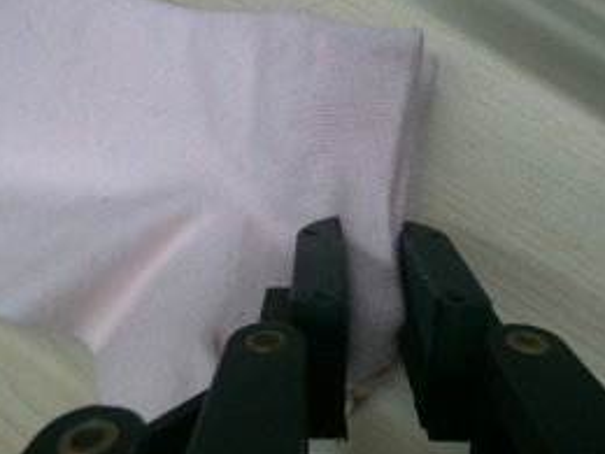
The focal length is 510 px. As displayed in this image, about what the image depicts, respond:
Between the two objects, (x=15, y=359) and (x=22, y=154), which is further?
(x=15, y=359)

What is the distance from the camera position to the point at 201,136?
3.91 inches

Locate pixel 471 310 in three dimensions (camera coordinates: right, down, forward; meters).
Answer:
(0.024, 0.012, 0.071)

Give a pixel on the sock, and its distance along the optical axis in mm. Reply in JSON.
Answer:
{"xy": [122, 187], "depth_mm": 101}

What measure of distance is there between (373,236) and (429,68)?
0.046 m

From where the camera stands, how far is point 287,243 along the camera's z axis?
95 mm

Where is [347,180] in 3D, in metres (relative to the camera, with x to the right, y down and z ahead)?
(0.008, -0.008, 0.092)

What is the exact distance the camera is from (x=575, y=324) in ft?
0.346

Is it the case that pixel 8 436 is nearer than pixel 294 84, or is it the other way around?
pixel 294 84

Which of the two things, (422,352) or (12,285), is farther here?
(12,285)

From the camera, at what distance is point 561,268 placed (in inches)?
4.19

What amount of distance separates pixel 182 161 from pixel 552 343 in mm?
72

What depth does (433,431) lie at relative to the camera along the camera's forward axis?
7.6 cm

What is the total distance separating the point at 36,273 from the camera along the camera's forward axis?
10.2cm

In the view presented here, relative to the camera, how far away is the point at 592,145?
0.106 metres

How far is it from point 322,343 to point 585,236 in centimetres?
6.8

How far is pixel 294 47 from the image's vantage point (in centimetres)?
9.5

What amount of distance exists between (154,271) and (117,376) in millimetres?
22
